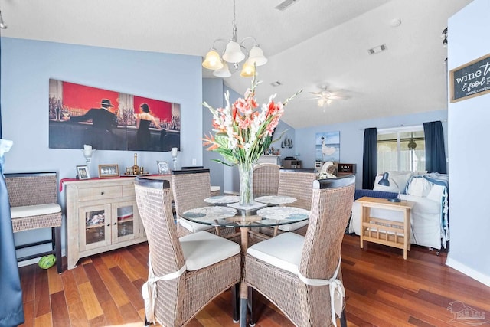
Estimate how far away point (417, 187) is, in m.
2.865
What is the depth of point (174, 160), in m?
3.379
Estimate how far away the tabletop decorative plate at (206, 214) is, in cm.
154.3
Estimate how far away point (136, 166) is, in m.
2.984
